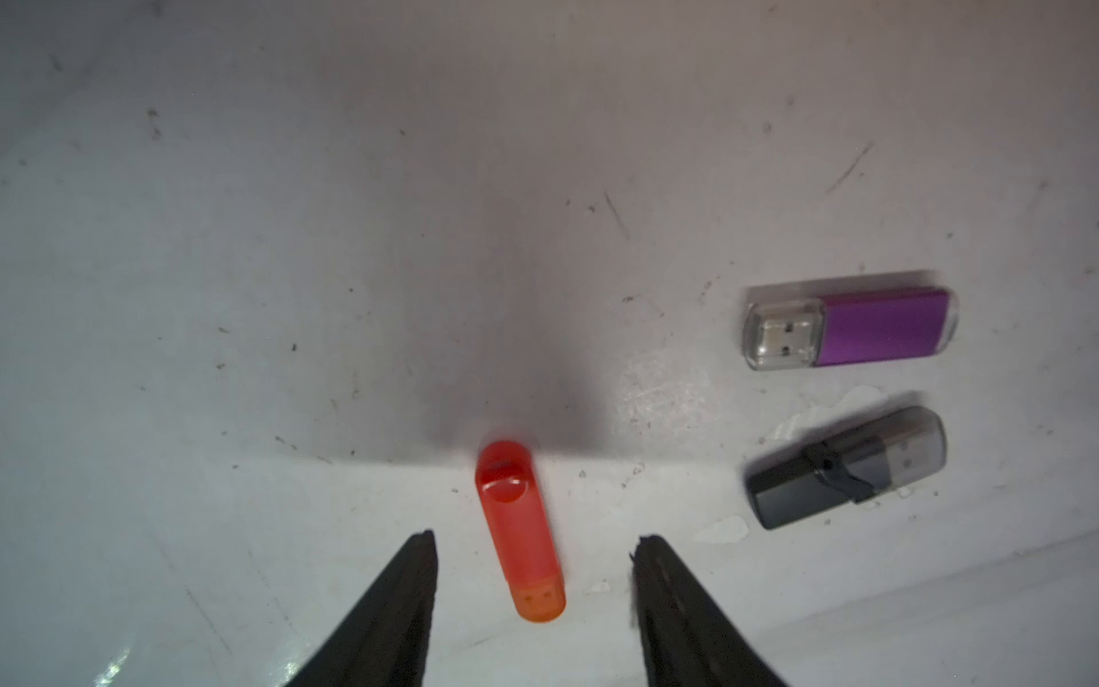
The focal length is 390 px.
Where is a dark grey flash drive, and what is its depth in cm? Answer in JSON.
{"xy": [845, 470], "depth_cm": 10.8}
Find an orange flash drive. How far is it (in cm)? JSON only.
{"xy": [517, 530], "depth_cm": 11.5}
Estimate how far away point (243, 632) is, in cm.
13.6
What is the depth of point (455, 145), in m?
0.087
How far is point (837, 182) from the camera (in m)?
0.090
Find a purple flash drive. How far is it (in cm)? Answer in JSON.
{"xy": [862, 327], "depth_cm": 9.6}
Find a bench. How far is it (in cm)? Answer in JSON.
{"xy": [238, 298], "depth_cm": 9.7}
